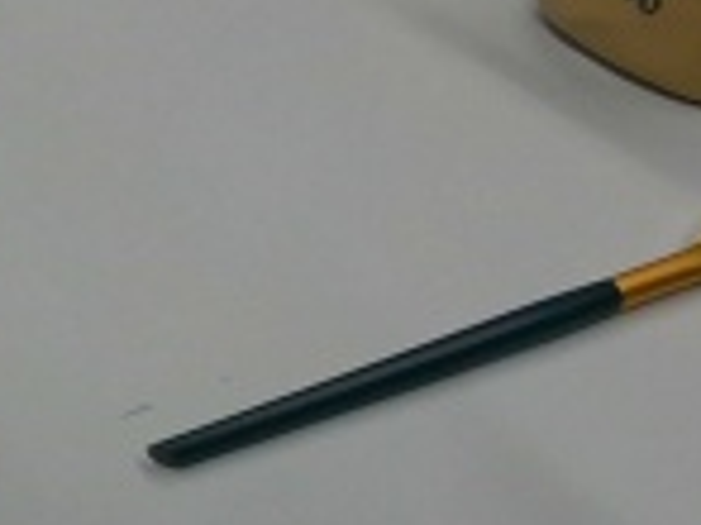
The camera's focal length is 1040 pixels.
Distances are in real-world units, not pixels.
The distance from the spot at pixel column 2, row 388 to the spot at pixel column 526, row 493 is 0.102 meters.
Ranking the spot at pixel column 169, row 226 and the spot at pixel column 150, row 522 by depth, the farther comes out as the spot at pixel column 169, row 226.
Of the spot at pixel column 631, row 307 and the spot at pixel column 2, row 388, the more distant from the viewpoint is the spot at pixel column 631, row 307.
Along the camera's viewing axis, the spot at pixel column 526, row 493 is 0.201 meters out.
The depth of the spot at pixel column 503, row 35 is 0.332 meters.
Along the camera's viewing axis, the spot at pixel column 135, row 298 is 0.224 meters out.
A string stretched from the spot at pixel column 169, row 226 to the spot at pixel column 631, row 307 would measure 0.107 meters.
